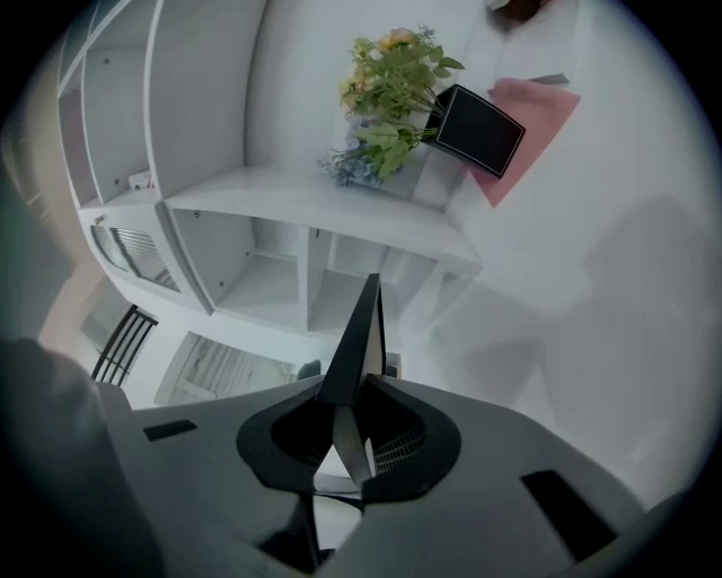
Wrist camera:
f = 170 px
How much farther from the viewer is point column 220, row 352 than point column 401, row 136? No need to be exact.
Approximately 186 cm.
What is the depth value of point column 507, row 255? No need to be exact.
Estimated at 18 cm.
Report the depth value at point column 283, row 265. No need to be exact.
Point column 283, row 265 sits about 51 cm away.
